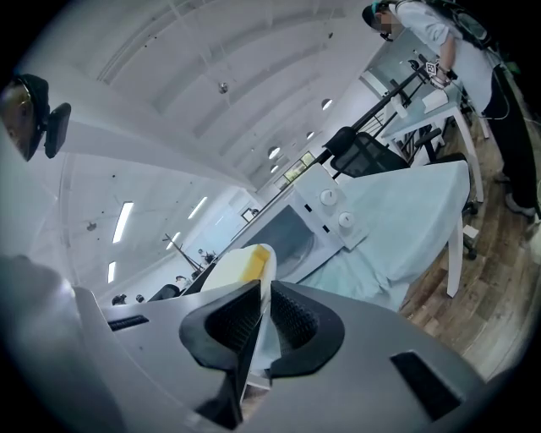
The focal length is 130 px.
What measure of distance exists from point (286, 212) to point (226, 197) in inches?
212.18

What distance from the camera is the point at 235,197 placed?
5.362 metres

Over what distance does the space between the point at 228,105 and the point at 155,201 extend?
321.1 cm

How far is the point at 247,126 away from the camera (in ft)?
11.133

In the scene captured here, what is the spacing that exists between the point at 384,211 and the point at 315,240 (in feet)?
0.784

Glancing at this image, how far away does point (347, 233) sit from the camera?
0.307 m

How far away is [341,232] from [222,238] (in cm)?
509.4

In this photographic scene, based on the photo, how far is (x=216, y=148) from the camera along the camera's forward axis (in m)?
3.344

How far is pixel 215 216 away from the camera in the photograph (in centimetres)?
522.9

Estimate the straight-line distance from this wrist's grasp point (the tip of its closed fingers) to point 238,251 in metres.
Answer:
0.064

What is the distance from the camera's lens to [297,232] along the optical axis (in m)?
0.361

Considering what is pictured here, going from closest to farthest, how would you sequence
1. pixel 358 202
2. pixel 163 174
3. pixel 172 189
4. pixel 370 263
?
pixel 370 263, pixel 358 202, pixel 163 174, pixel 172 189

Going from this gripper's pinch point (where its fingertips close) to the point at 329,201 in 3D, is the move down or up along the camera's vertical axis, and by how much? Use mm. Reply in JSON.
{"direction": "up", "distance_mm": 88}

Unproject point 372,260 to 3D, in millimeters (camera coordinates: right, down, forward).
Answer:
(239, 101, 241)

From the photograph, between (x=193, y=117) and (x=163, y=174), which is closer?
(x=193, y=117)

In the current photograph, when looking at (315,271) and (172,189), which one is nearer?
(315,271)

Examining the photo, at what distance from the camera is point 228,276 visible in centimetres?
14.4

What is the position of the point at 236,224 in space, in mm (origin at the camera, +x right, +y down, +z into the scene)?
(-1340, 330, 5117)

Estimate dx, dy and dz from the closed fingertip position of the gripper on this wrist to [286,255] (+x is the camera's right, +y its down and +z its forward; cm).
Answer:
(6.3, 7.2, 28.7)

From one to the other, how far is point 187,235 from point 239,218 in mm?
2526

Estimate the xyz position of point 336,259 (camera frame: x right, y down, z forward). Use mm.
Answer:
(197, 126, 343)

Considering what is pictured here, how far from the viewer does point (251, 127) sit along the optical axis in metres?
3.525

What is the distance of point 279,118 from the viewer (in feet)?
12.509

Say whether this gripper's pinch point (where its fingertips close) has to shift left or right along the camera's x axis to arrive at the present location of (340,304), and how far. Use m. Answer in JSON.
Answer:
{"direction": "right", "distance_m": 0.048}

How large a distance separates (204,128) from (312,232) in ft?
11.386

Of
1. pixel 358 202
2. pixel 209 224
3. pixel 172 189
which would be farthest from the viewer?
pixel 209 224
